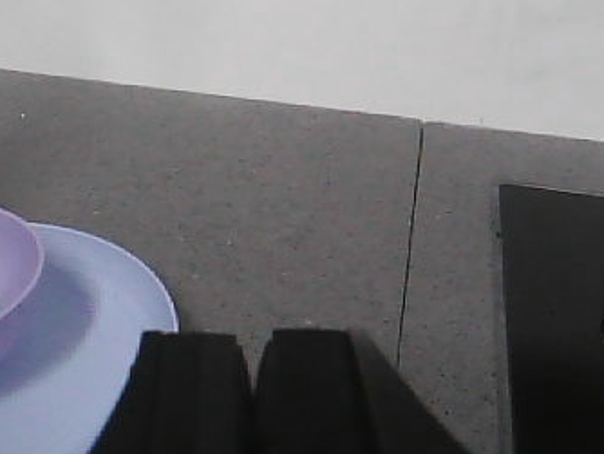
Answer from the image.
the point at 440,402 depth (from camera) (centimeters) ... 49
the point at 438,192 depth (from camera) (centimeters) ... 67
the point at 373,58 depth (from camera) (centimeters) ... 76
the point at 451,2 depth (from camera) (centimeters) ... 72
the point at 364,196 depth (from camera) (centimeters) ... 66
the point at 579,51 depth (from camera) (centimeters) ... 72
